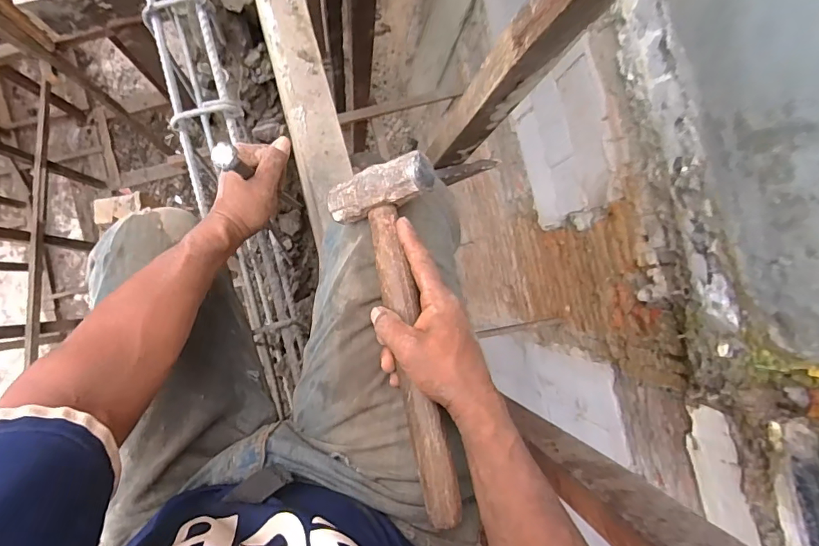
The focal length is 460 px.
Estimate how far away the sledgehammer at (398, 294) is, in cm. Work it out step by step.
Edge pixels: (405, 153), (436, 529)
Actual size across the view ≈ 32.5 cm
Size in the image = √((436 − 405)² + (529 − 153)²) = 377 px
Distance = focal length × actual size ÷ size in the image = 460 × 32.5 ÷ 377 = 39.7 cm
